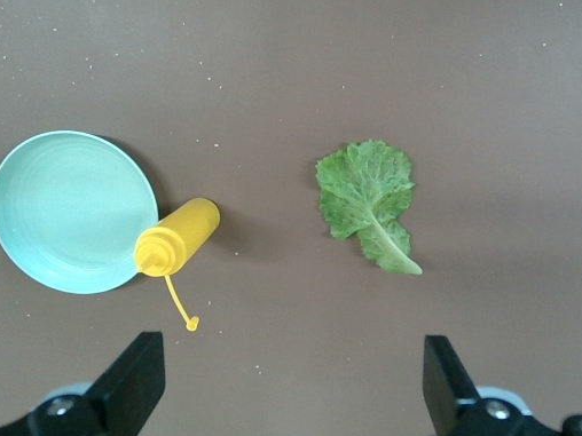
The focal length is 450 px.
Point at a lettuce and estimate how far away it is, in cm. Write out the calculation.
Location: (366, 184)
Opposite edges: (361, 142), (372, 259)
Apparent span = sqrt((372 - 361)^2 + (259 - 142)^2) = 118 px
Physical span: about 14.0 cm
Depth = focal length * physical span / apparent span = 450 * 14.0 / 118 = 53.4 cm
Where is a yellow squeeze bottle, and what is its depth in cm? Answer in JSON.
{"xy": [165, 247], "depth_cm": 39.2}
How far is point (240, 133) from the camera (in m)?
0.521
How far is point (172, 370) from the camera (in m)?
0.584
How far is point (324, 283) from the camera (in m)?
0.556
